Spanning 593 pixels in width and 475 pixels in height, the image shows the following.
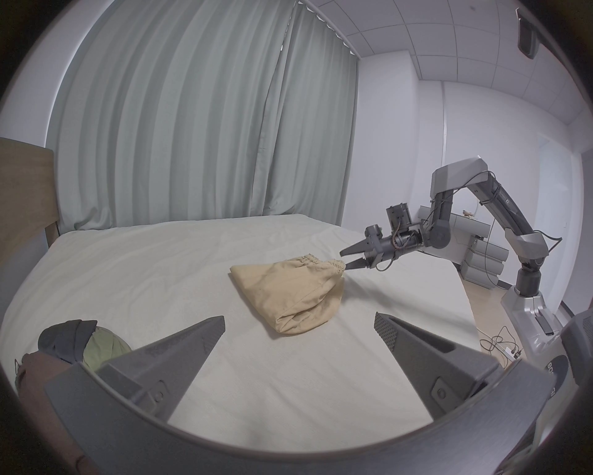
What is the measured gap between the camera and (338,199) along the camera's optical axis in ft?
6.81

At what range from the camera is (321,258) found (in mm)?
656

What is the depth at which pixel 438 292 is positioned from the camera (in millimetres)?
462

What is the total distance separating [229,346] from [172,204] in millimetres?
1027

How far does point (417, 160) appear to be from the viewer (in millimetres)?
1870

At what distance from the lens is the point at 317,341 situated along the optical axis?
0.901ft

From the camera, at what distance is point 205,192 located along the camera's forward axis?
1008mm

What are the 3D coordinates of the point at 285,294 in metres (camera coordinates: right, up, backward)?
(-0.023, -0.121, -0.333)

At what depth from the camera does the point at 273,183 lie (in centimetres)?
138.7

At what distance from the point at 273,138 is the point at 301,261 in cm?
113.5

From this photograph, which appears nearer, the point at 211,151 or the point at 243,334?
the point at 243,334

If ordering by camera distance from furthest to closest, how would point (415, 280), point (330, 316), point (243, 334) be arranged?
point (415, 280) → point (330, 316) → point (243, 334)

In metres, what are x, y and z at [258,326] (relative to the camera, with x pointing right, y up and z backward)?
(-0.075, -0.176, -0.291)

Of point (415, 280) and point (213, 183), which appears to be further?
point (213, 183)

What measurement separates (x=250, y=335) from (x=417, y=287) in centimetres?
57.5

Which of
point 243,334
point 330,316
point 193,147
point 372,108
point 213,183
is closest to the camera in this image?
point 243,334

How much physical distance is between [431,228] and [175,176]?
1.25 metres

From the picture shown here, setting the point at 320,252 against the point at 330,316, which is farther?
the point at 320,252

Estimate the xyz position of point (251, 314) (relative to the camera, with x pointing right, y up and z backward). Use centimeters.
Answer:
(-9.6, -16.4, -31.7)

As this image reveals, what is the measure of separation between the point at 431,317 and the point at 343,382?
0.34m

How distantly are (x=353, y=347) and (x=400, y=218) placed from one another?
0.31 meters

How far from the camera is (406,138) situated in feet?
5.18

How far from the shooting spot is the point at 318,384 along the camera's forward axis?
19.3 cm
